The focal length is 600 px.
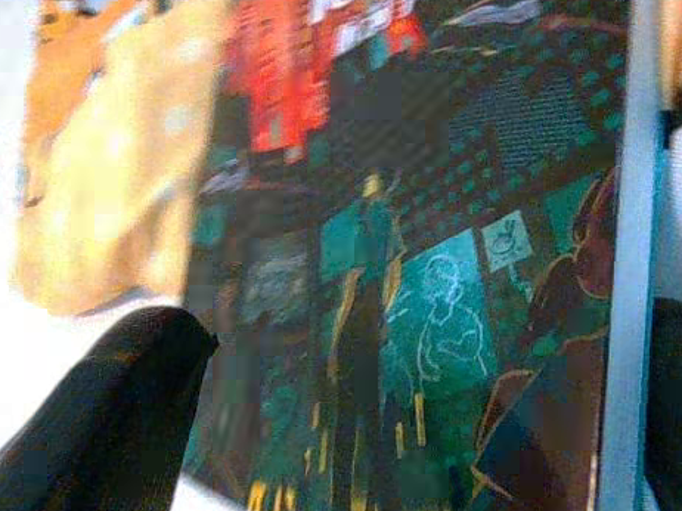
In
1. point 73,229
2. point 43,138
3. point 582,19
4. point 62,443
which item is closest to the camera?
point 62,443

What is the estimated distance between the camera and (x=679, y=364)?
75mm

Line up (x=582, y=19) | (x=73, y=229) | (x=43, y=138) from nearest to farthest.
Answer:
(x=582, y=19) < (x=73, y=229) < (x=43, y=138)

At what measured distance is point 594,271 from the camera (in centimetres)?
8.1

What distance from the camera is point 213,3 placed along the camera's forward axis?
0.21 m

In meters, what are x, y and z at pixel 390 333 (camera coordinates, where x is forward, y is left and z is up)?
(0.111, -0.009, -0.015)

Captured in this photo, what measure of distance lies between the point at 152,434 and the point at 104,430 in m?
0.01

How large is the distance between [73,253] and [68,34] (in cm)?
24.4

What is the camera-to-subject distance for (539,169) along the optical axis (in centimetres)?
9.2

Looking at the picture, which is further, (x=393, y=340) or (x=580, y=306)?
(x=393, y=340)

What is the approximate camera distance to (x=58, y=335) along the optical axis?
0.862 ft

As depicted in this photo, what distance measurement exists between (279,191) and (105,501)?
0.312 feet

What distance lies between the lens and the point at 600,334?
7.7 centimetres

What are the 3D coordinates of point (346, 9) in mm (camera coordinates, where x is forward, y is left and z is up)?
(143, -1, 58)

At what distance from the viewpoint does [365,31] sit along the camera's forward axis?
13.6 centimetres

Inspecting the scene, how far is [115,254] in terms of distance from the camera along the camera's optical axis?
8.24 inches

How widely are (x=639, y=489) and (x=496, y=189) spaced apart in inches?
1.92

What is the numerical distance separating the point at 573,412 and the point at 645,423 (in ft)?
0.04

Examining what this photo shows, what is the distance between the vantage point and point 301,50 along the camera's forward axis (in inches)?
6.08

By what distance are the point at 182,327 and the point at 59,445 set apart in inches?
1.21

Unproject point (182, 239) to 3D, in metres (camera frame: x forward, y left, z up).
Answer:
(0.196, 0.052, 0.005)

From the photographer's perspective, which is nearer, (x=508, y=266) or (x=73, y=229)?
(x=508, y=266)

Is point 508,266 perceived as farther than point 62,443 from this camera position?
Yes
